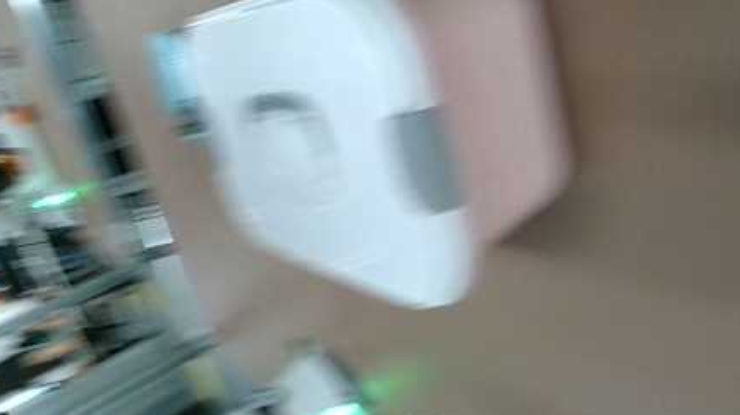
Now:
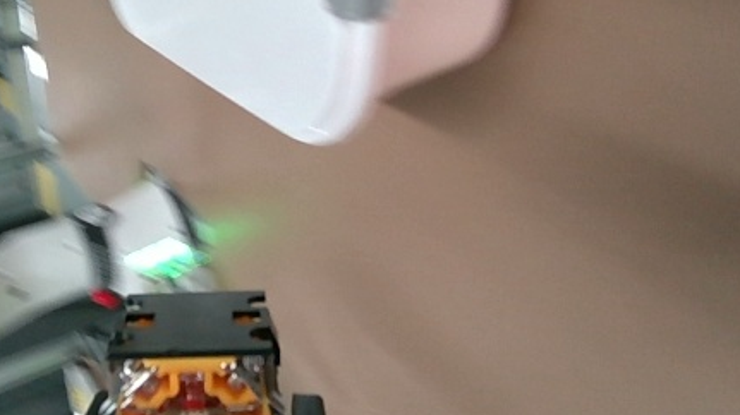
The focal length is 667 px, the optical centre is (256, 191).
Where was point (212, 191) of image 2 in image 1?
[366, 350]
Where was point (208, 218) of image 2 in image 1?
[372, 375]
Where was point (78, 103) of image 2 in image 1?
[225, 295]
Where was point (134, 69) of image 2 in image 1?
[269, 256]
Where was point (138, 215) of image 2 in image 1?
[305, 386]
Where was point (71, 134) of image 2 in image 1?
[225, 322]
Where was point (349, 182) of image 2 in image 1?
[487, 318]
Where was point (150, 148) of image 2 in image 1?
[299, 322]
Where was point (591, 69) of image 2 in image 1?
[658, 183]
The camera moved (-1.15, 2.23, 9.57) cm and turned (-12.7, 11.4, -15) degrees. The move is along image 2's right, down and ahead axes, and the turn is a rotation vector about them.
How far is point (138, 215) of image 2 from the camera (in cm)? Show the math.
Same point in image 1: (305, 386)
Lens distortion: small
With the camera's turn undone = (305, 386) rotated by (12.7, -11.4, 15) degrees = (141, 224)
Shift in y = 224 - 215 = 9 px, too small to triangulate
Depth by eye ~ 98.9 cm
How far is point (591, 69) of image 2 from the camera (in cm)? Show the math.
Same point in image 1: (658, 183)
Lens distortion: small
With the camera's turn undone = (658, 183) rotated by (12.7, -11.4, 15) degrees = (507, 122)
Shift in x = 507 - 591 = -84 px
Pixels from centre = 507 - 256 = 251 px
Depth = (focal length * move right - pixels from centre * move ahead) / shift = (667 * (-1.15) - 251 * 9.57) / (-84) = (-767.05 - 2402.07) / (-84) = -3169.12 / (-84) = 37.7 cm
